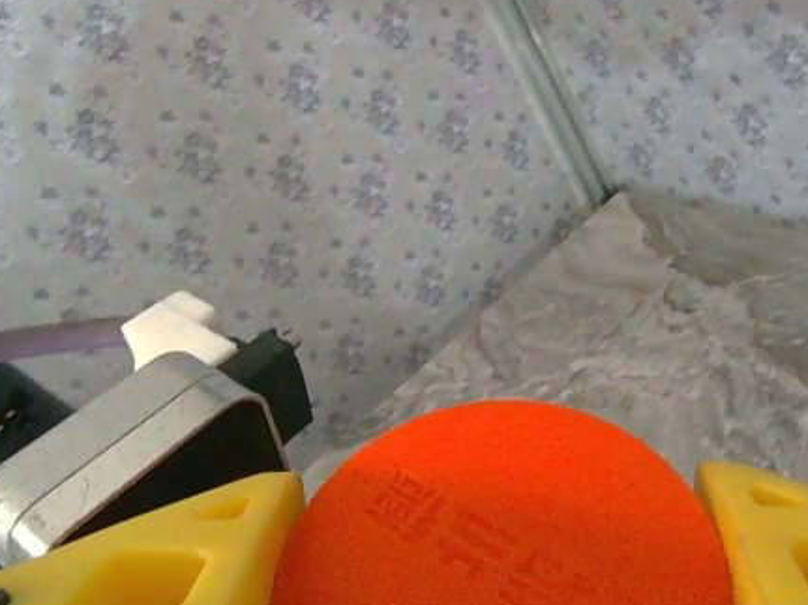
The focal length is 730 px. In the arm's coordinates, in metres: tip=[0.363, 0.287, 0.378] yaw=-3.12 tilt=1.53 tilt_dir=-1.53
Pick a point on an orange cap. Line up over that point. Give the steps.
Orange cap: at (503, 538)
Where the gripper would land: (494, 506)
Error right in the picture ≈ 0.005 m
Error up in the picture ≈ -0.013 m
Picture right, in the arm's axes = (cos(yaw), sin(yaw)) = (cos(-3.12), sin(-3.12)) = (-1.000, -0.022)
Picture up, in the arm's axes = (-sin(yaw), cos(yaw)) = (0.022, -1.000)
Move = error right · picture right + error up · picture up = 0.005 · (-1.000, -0.022) + (-0.013) · (0.022, -1.000) = (-0.005, 0.013) m
Target = tip + move = (0.363, 0.287) + (-0.005, 0.013) = (0.358, 0.300) m
Distance to move = √((-0.005)² + 0.013²) = 0.014 m
Lined up to begin with (within 0.02 m)? 0.014 < 0.02, so yes
